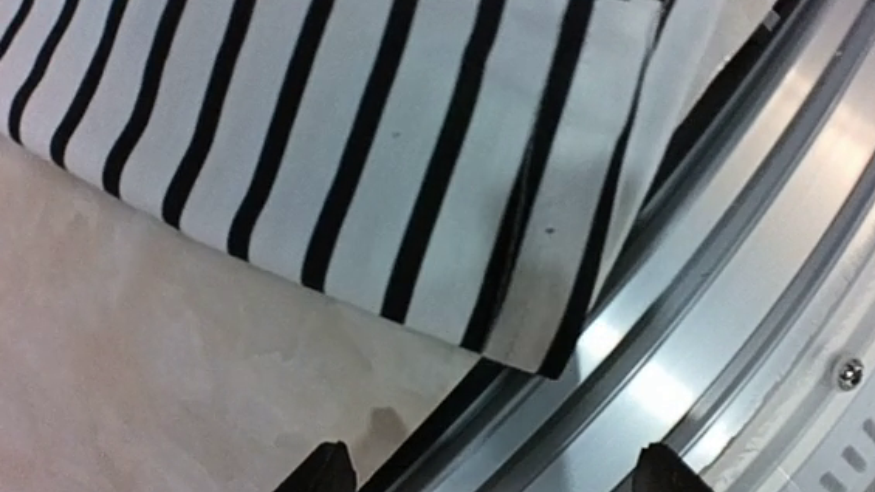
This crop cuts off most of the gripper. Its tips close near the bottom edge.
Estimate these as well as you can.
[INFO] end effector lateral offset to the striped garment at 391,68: 2cm to the left.
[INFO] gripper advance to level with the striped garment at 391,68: 5cm.
